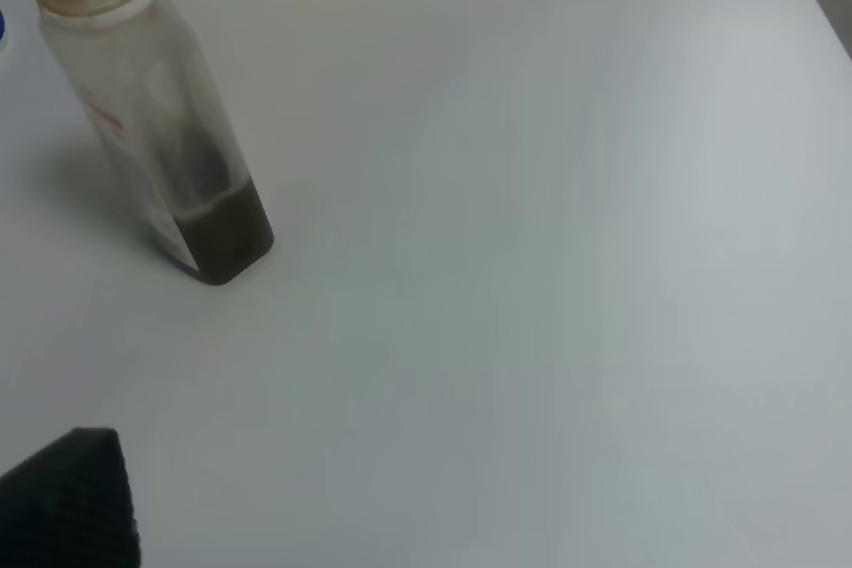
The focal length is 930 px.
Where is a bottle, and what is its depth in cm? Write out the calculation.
Location: (155, 113)
Edges: (96, 131), (211, 69)
Apparent size = √((211 - 96)² + (131 - 69)²) = 131 px
Actual size ≈ 5.1 cm
Distance = focal length · actual size / apparent size = 930 · 5.1 / 131 = 36.2 cm
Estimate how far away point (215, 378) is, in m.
0.398
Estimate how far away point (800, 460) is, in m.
0.364
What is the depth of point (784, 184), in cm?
45.3
